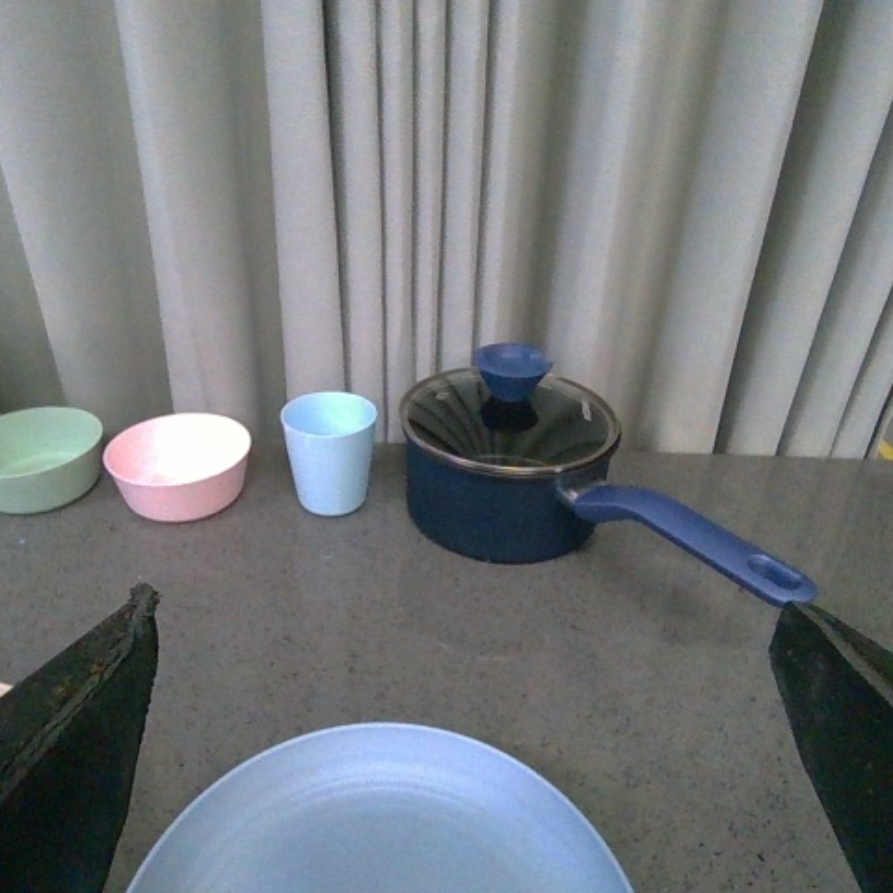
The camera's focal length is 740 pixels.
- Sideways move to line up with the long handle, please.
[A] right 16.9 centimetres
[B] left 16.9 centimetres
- [A]
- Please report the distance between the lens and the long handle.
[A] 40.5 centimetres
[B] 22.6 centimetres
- [A]
